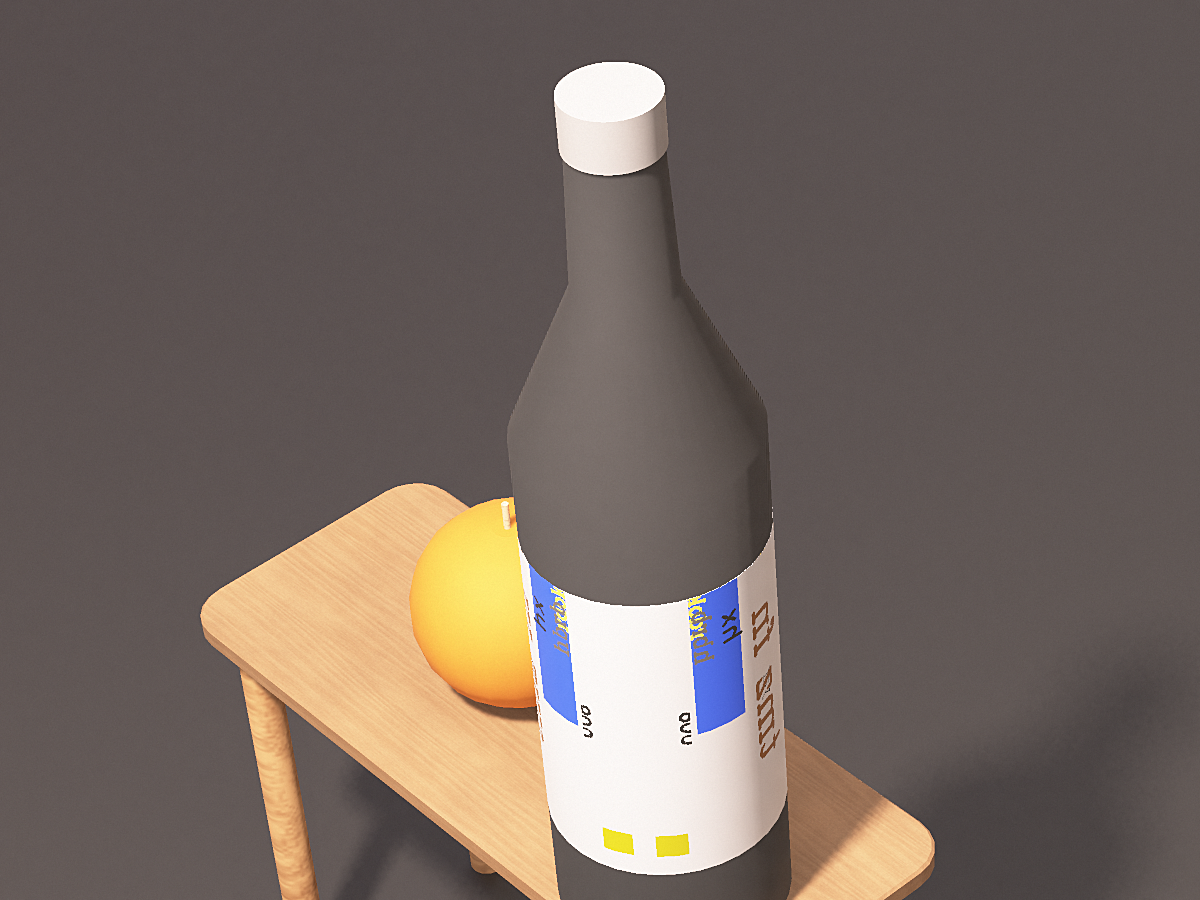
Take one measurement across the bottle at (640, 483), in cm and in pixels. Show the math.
Actual size ≈ 7.5 cm
Edges: (513, 491), (770, 476)
Size in the image = √((770 - 513)² + (491 - 476)²) = 257 px
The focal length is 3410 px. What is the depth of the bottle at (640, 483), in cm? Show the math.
Depth = focal length × actual size / size in the image = 3410 × 7.5 / 257 = 99.5 cm
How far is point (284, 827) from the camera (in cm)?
126.6
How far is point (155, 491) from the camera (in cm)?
157.1
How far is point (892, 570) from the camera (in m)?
1.490
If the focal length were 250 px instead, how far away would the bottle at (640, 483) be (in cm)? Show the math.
Depth = focal length × actual size / size in the image = 250 × 7.5 / 257 = 7.3 cm
